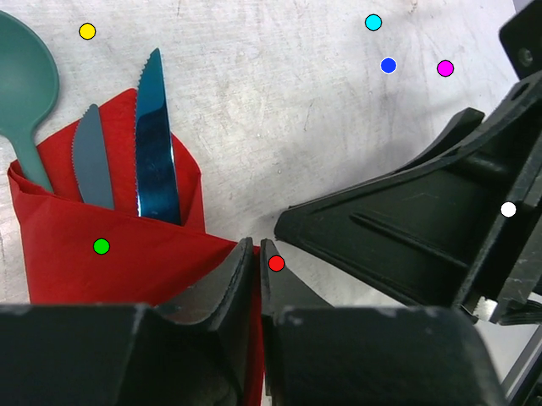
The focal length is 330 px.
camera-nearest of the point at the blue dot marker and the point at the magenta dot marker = point at the blue dot marker
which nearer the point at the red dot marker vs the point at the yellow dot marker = point at the red dot marker
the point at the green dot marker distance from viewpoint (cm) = 14.0
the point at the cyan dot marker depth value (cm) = 26.5
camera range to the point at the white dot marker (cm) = 12.1
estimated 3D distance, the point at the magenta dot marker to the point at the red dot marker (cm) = 30.4
